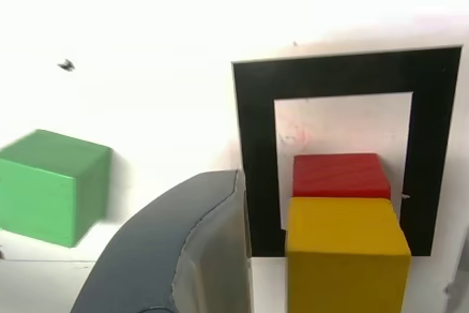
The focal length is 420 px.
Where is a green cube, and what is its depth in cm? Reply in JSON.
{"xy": [50, 176], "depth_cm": 18.5}
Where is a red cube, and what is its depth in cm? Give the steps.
Location: (321, 175)
Edges: (294, 174), (386, 176)
Span in the image = √((386 - 294)² + (176 - 174)²) = 92 px
True span ≈ 3.9 cm
Distance = focal length × true span / span in the image = 420 × 3.9 / 92 = 17.8 cm
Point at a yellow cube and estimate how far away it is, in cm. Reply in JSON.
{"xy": [347, 253], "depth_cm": 13.5}
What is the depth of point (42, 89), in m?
0.21
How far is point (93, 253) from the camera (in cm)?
25.5
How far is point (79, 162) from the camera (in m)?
0.20
